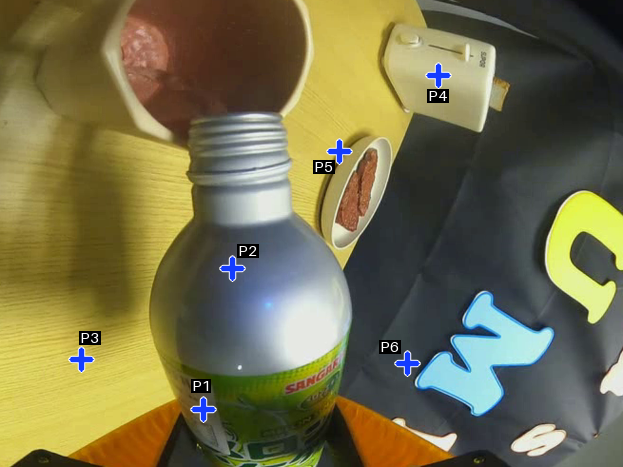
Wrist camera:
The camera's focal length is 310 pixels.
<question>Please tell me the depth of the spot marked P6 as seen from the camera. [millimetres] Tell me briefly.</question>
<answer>Around 702 mm.</answer>
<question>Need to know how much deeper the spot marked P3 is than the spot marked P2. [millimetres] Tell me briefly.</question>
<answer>Around 131 mm deeper.</answer>
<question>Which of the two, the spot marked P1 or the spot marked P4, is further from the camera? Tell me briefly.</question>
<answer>I'd go with the spot marked P4.</answer>
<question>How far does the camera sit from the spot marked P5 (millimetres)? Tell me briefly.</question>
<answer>Close to 431 mm.</answer>
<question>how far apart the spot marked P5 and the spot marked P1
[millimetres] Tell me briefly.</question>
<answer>Estimated: 411 mm.</answer>
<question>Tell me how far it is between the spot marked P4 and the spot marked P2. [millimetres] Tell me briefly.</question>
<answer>Around 440 mm, point to point.</answer>
